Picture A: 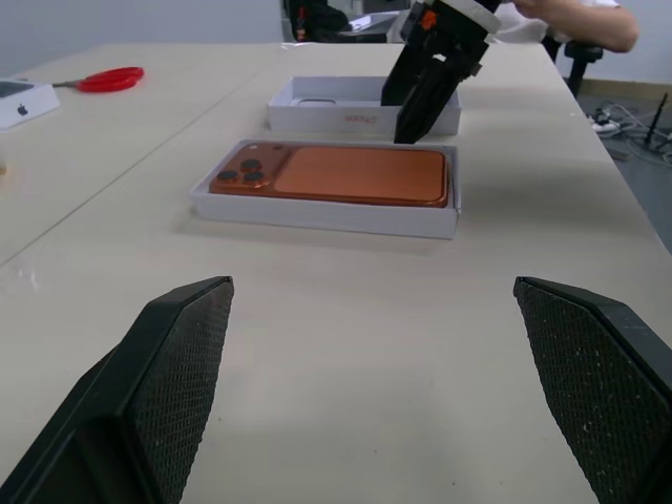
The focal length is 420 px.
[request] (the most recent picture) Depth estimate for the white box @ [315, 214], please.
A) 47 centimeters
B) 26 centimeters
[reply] B
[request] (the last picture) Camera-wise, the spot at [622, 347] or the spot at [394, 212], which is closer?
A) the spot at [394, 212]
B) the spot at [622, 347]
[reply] B
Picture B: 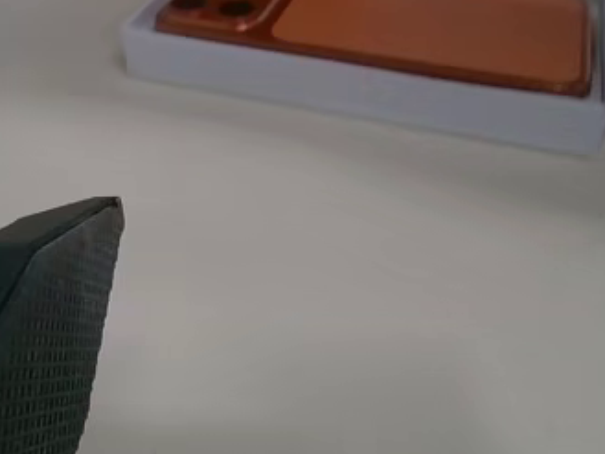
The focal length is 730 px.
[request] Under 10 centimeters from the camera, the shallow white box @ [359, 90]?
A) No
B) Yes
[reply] A
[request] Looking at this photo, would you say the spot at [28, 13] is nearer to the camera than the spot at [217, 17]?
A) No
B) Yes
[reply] A
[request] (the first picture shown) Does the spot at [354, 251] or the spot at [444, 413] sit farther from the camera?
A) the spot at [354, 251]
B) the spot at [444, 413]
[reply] A
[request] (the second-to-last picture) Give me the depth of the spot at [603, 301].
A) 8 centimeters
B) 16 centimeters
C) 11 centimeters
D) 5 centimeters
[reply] A
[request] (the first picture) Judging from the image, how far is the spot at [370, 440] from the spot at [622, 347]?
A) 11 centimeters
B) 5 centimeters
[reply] A
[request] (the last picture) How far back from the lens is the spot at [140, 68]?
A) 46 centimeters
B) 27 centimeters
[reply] B
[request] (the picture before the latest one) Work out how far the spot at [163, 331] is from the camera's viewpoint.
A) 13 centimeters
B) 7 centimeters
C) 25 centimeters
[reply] B
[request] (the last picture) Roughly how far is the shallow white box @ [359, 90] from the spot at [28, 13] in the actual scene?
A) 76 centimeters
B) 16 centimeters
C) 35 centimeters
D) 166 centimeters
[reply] B
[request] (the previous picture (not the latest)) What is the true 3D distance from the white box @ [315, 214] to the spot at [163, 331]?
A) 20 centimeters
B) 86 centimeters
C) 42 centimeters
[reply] A
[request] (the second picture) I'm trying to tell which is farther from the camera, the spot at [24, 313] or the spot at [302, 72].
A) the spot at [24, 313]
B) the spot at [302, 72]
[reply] B
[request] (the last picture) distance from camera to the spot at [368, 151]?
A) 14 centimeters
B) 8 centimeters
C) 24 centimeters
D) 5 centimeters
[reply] C
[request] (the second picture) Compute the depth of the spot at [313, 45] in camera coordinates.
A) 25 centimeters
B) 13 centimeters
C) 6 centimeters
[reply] A
